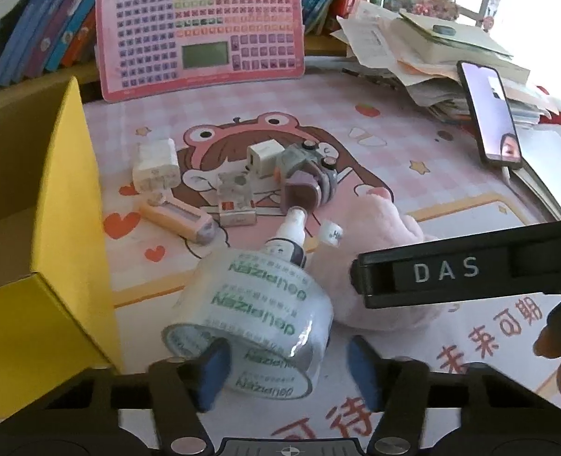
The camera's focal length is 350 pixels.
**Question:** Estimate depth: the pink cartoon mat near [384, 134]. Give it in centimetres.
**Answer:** Roughly 42.3 centimetres

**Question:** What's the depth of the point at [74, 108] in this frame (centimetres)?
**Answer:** Roughly 22.2 centimetres

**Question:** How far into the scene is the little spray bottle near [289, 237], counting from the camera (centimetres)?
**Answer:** Roughly 24.1 centimetres

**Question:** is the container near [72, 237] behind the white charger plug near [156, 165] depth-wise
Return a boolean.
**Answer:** False

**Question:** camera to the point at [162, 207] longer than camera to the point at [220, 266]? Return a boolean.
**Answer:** True

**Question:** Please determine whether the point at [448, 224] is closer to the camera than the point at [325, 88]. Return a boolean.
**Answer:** True

